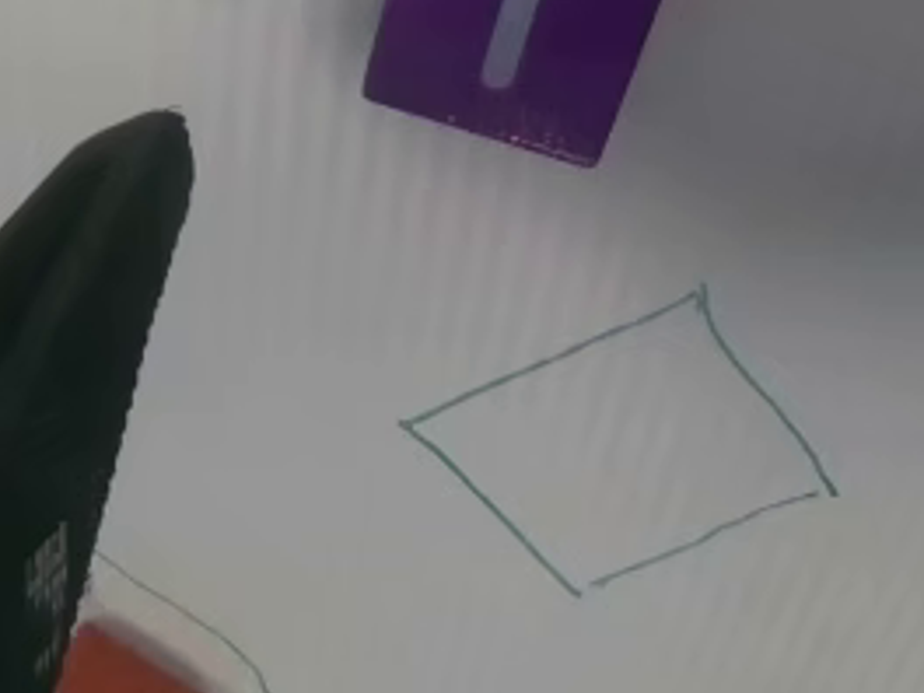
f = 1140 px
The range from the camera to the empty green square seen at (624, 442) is 0.178 m.
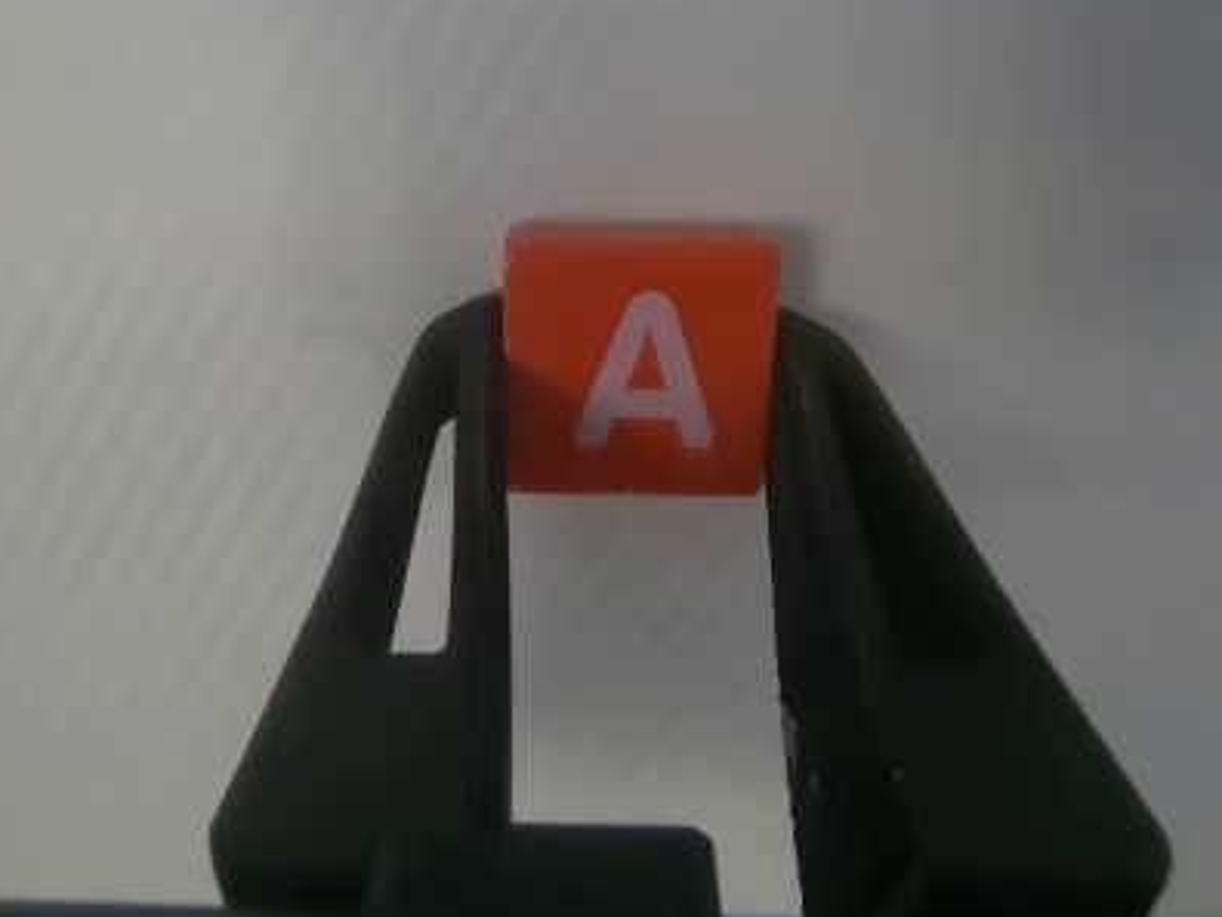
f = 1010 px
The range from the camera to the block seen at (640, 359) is 0.112 m.
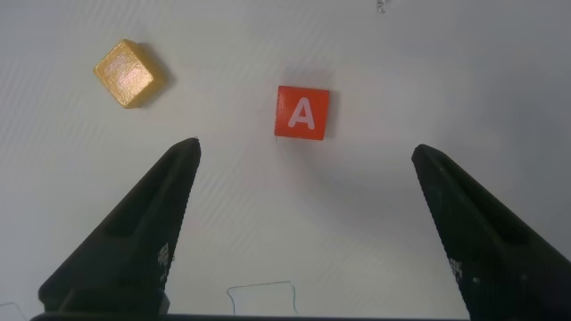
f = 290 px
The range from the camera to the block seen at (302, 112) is 0.170 m.
